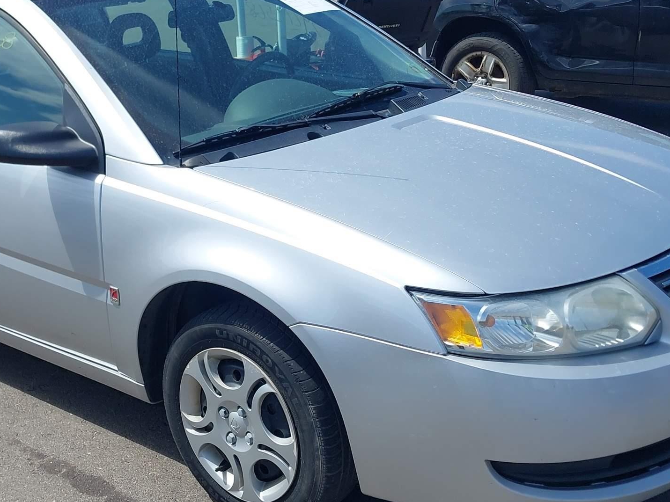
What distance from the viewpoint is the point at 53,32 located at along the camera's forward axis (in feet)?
11.6

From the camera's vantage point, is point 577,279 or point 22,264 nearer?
point 577,279

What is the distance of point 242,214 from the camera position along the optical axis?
2998mm

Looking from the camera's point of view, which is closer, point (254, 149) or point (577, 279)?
point (577, 279)

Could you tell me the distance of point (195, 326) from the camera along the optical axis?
3.12m

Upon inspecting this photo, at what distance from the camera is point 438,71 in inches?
175

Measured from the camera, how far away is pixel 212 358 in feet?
10.3

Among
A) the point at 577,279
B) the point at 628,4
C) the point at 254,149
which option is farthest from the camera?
the point at 628,4

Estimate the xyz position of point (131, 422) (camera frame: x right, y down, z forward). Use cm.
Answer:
(-79, 67, 394)

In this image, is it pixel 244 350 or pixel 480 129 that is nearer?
pixel 244 350

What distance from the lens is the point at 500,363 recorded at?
2.65m

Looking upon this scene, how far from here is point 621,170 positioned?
340cm

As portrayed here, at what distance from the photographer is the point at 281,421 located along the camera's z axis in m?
3.06

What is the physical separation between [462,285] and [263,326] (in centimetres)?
62

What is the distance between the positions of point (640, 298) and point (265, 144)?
4.23 ft

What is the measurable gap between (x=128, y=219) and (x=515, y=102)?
1742mm

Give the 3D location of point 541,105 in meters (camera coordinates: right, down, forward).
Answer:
(0.82, -0.58, 4.15)

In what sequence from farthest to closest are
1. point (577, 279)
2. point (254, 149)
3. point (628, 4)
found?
point (628, 4) → point (254, 149) → point (577, 279)

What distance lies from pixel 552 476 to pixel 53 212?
1.83 m

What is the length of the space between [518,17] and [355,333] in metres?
5.60

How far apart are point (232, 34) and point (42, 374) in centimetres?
168

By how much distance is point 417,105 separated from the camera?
12.8ft

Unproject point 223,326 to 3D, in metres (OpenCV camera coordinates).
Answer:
(-0.33, 0.22, 3.02)
